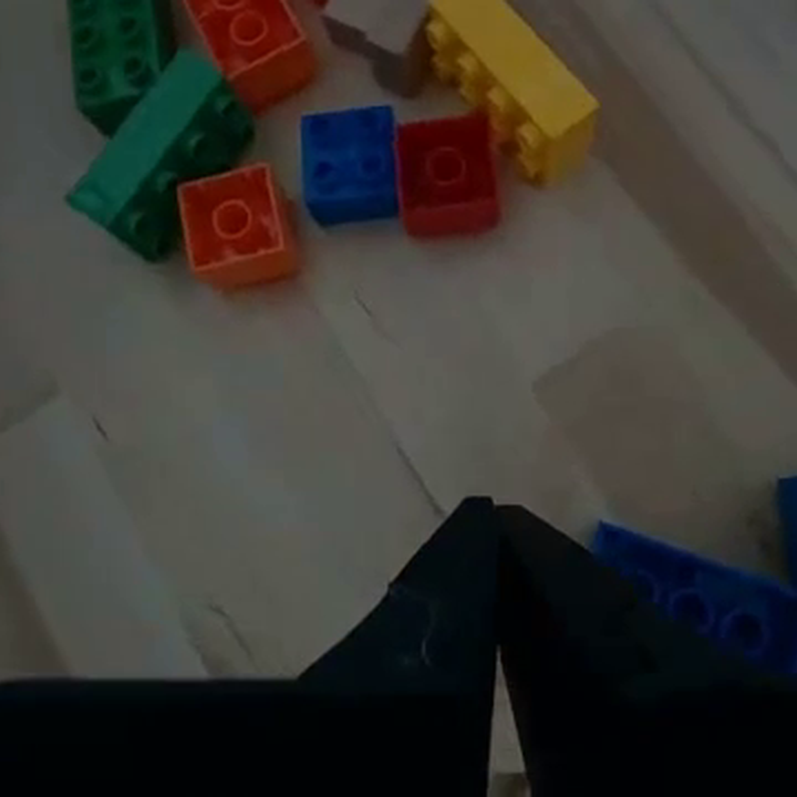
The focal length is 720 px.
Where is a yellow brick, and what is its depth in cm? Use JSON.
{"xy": [497, 58], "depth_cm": 22.7}
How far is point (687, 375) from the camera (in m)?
0.237
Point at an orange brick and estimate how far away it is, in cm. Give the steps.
Pixel: (240, 240)
Opposite edges: (226, 174), (249, 285)
Size in the image = √((249 − 226)² + (285 − 174)²) = 113 px
True size ≈ 3.7 cm
Distance from the camera = focal length × true size ÷ size in the image = 720 × 3.7 ÷ 113 = 23.6 cm
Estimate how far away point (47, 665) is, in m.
0.238
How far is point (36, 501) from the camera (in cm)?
24.8
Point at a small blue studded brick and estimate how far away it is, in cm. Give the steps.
Pixel: (348, 136)
Opposite edges: (347, 110), (350, 220)
Size in the image = √((350 − 347)² + (220 − 110)²) = 110 px
True size ≈ 3.6 cm
Distance from the camera = focal length × true size ÷ size in the image = 720 × 3.6 ÷ 110 = 23.6 cm
